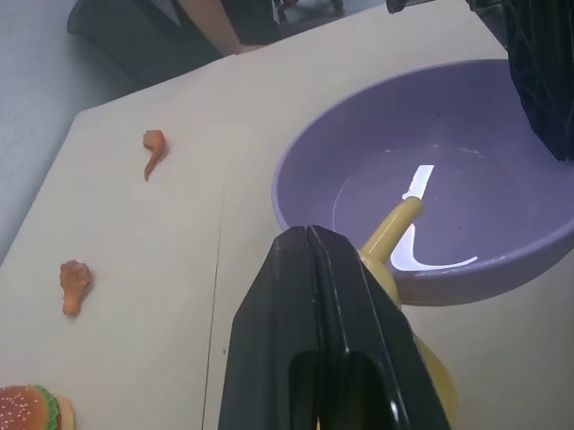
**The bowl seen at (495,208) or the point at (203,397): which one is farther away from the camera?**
the point at (203,397)

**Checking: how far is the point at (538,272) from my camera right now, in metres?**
Roughly 0.124 metres from the viewpoint.

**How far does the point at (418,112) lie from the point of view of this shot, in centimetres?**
Roughly 21.4 centimetres from the viewpoint.

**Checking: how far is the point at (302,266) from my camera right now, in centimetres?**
Approximately 7.1 centimetres.

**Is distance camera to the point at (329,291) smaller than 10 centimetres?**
yep

